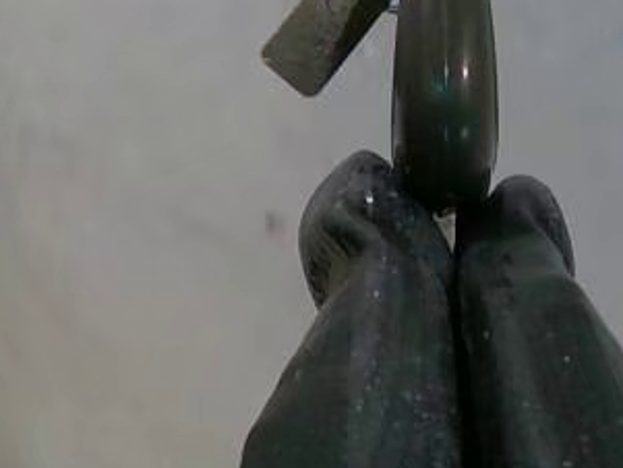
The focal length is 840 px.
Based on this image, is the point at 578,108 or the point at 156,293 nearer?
the point at 578,108

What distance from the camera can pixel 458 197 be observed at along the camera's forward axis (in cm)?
9.6

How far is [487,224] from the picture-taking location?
0.301ft

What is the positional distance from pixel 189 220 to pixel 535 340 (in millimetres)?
528

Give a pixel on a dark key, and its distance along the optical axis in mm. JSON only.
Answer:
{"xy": [443, 79], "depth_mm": 92}

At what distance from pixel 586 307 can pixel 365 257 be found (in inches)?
0.87

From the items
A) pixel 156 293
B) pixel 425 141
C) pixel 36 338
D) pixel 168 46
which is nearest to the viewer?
pixel 425 141

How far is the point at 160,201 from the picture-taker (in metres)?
0.605

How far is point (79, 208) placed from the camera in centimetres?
70.2

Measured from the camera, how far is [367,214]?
0.301 ft

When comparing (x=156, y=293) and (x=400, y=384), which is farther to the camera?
(x=156, y=293)

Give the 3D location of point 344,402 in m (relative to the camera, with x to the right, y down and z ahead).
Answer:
(0.002, 0.013, 0.063)

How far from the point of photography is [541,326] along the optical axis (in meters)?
0.068

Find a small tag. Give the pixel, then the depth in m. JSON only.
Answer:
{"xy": [321, 21], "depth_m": 0.110}

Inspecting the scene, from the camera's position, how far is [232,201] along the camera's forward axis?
54.3cm

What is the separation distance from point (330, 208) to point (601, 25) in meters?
0.285

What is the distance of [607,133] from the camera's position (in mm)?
353

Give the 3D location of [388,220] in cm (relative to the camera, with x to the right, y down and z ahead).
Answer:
(0.8, -0.1, 9.0)
